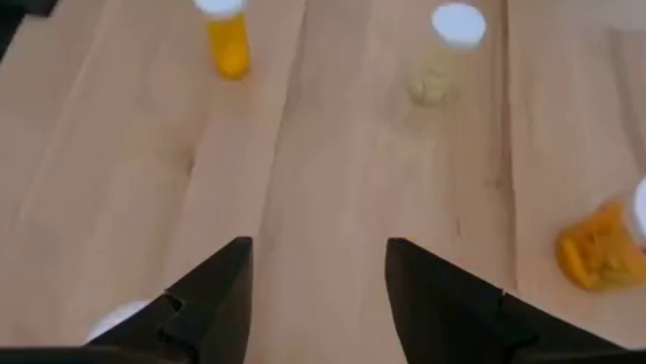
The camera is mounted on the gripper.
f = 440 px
1. Estimate depth: the small amber bottle at (221, 23).
A) 109cm
B) 23cm
C) 39cm
D) 65cm
B
2. please estimate depth for the spot at (8, 190)
A) 45cm
B) 13cm
C) 24cm
C
3. Please tell me the depth of the spot at (533, 158) as seen from the camera.
A) 5cm
B) 9cm
C) 15cm
D) 27cm
D
4. What depth would a depth sensor at the camera report for the spot at (310, 173)?
A) 12cm
B) 26cm
C) 56cm
B
5. distance from camera to the spot at (495, 270)?
A) 15cm
B) 24cm
B
6. The spot at (201, 194) or the spot at (552, 323), which one's closer?
A) the spot at (552, 323)
B) the spot at (201, 194)
A
7. How far apart are the spot at (201, 194) and the small amber bottle at (221, 23) in real space, point to point?
A) 5cm
B) 9cm
C) 3cm
B
8. What is the depth value of the spot at (612, 188)?
A) 53cm
B) 26cm
B
